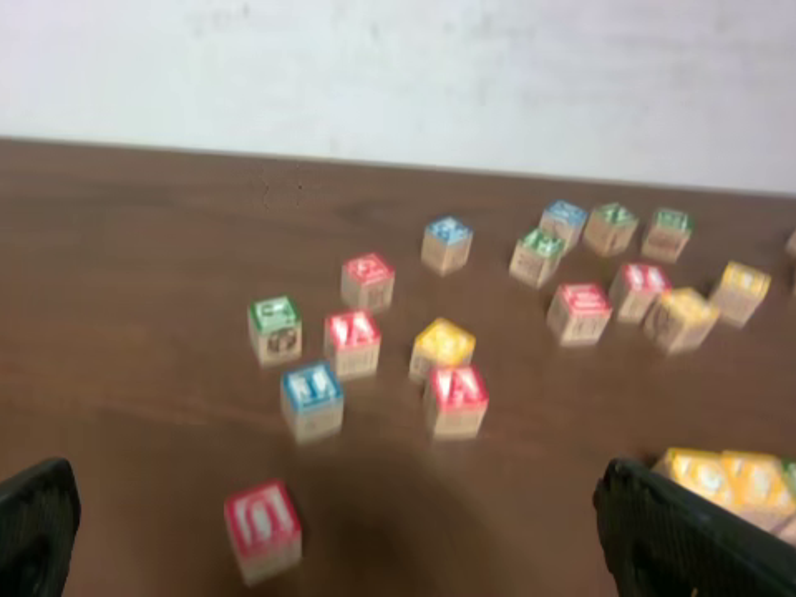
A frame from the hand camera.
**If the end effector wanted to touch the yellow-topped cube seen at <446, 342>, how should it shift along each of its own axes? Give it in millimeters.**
Right: 73 millimeters / down: 107 millimeters / forward: 231 millimeters

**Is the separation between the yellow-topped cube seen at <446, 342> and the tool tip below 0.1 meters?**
No

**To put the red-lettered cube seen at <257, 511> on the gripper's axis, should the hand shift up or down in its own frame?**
Down

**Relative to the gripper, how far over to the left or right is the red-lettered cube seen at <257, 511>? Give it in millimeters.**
Left: 36 millimeters

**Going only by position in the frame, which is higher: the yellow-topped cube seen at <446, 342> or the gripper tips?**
The yellow-topped cube seen at <446, 342>

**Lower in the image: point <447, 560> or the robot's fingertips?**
Point <447, 560>

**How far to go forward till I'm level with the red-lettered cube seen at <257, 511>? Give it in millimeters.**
Approx. 118 millimeters

